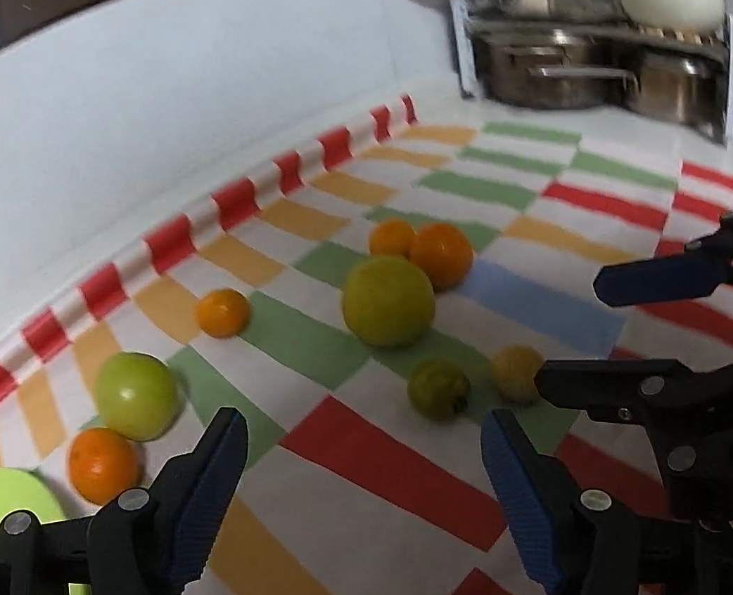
Question: Tell me how far into the scene point x=478, y=249 sits, measured from the camera.
Options: 0.098 metres | 0.205 metres | 0.296 metres | 0.142 metres
Answer: 0.296 metres

Question: Is distance camera to point x=255, y=376 smaller than 0.1 metres?
Options: Yes | No
Answer: No

Question: Any idea how far point x=255, y=376 is from point x=474, y=355?
Options: 0.079 metres | 0.124 metres
Answer: 0.124 metres

Question: Tell me how far into the scene point x=587, y=525 sits, measured from the camera.
Options: 0.103 metres | 0.065 metres
Answer: 0.065 metres

Question: Let me know the depth of point x=86, y=406.
Options: 0.124 metres | 0.245 metres
Answer: 0.245 metres

Question: How far are point x=243, y=16 and point x=693, y=500 from each other?
Options: 0.465 metres | 0.154 metres | 0.267 metres
Answer: 0.465 metres

